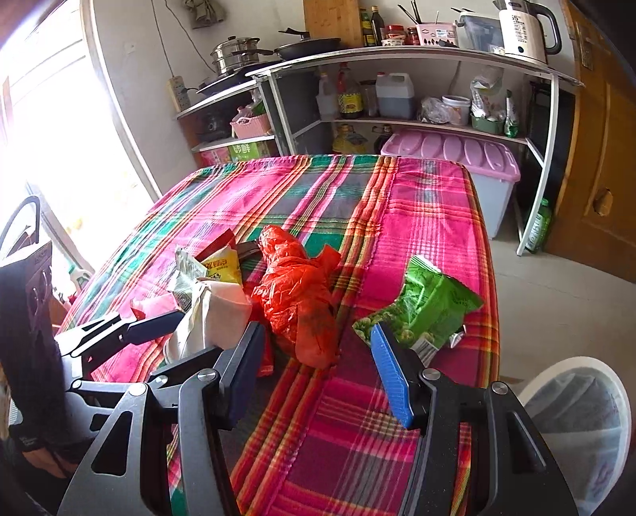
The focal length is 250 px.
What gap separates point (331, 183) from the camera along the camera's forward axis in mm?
320

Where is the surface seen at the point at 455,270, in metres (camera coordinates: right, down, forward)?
(0.116, 0.002, 0.181)

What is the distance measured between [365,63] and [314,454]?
1.283 meters

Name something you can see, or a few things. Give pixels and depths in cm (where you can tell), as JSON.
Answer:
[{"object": "white lined waste bin", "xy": [584, 421]}, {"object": "crumpled red plastic bag", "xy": [302, 302], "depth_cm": 13.6}, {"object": "green snack packet", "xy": [425, 310], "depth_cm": 13.5}]

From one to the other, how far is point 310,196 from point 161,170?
51.38 inches

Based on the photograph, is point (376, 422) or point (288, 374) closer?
point (376, 422)

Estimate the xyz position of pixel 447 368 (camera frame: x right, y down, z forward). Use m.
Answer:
(0.084, 0.066, 0.132)

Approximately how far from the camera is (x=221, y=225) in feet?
1.020

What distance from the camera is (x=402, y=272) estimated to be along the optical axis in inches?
7.61

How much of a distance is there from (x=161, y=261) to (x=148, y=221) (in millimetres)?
189

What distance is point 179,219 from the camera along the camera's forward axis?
365 millimetres

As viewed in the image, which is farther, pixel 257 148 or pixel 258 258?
pixel 257 148

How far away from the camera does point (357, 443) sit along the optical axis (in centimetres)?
11.4

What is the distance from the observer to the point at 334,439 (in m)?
0.118

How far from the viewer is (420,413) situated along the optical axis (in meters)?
0.062

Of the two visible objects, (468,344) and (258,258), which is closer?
(468,344)

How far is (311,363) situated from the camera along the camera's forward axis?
131 mm

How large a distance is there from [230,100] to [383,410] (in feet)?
4.640
